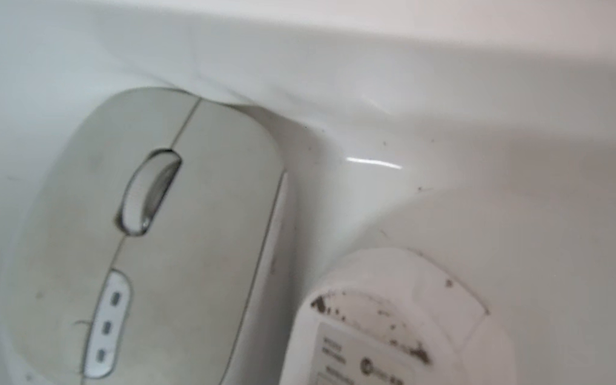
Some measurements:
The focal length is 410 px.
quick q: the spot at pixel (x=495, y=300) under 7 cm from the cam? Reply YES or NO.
NO

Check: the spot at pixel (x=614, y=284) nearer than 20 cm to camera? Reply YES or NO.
YES

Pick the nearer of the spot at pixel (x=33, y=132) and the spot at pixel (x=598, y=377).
Going with the spot at pixel (x=598, y=377).

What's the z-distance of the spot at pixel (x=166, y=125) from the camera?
9.8 cm or so.

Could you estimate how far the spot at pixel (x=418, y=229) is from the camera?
10.3 cm, roughly.

